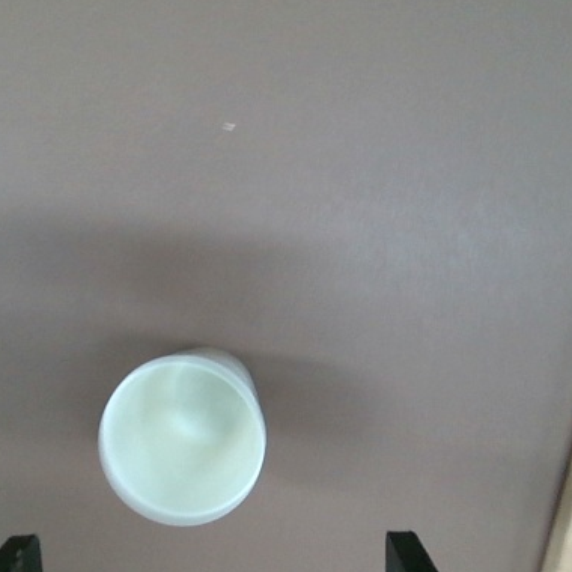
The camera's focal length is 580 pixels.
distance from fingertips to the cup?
18.0cm
